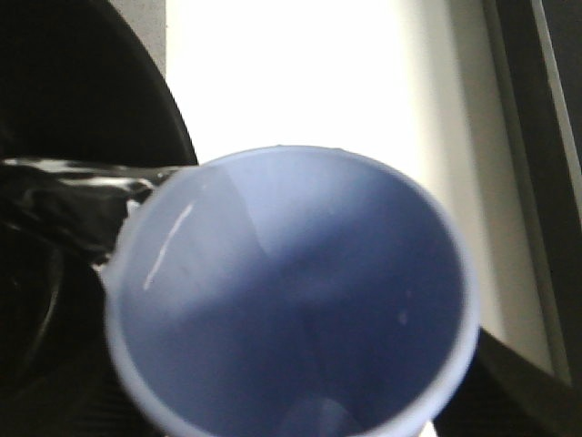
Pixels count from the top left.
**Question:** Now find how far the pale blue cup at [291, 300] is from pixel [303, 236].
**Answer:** 24 millimeters

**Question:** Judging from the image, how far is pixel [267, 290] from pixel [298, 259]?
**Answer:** 15 millimeters

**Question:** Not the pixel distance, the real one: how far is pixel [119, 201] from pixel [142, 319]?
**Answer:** 46 millimeters

